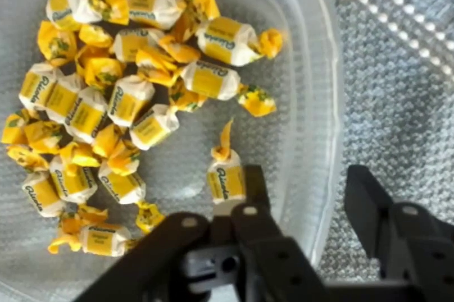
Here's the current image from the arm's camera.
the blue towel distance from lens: 18 cm
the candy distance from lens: 18 cm
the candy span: 2 cm
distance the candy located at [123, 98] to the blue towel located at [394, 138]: 12 cm
